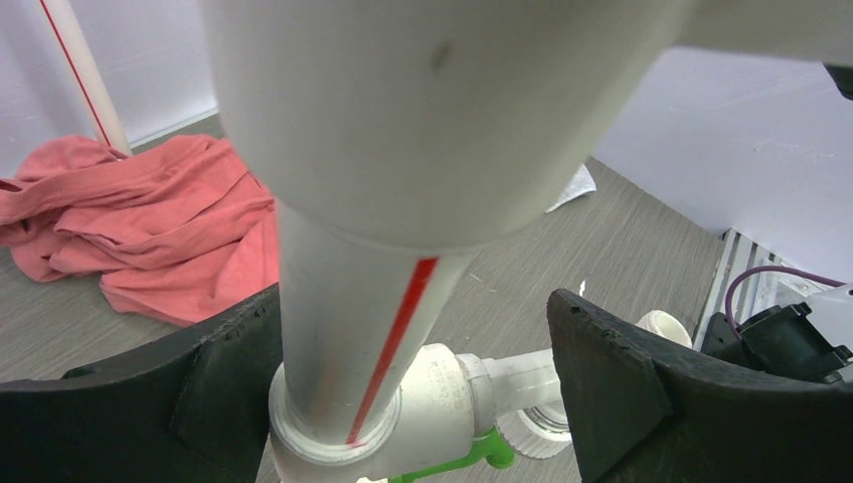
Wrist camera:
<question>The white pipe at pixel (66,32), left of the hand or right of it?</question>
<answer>Left</answer>
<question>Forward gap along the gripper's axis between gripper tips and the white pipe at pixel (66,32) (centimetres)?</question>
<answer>Approximately 28 cm</answer>
